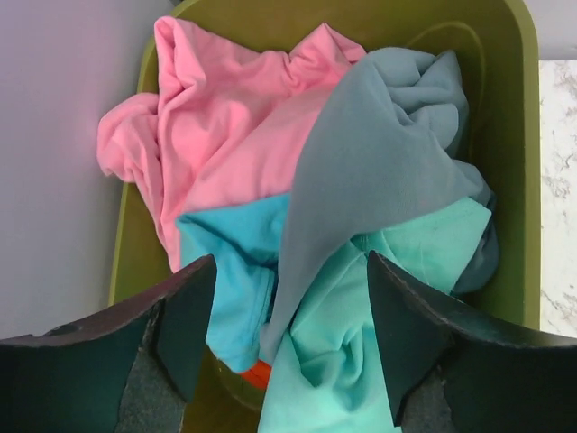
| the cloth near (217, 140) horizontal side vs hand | Left. |
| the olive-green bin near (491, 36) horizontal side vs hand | Right. |
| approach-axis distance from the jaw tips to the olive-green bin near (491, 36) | 163 mm. |
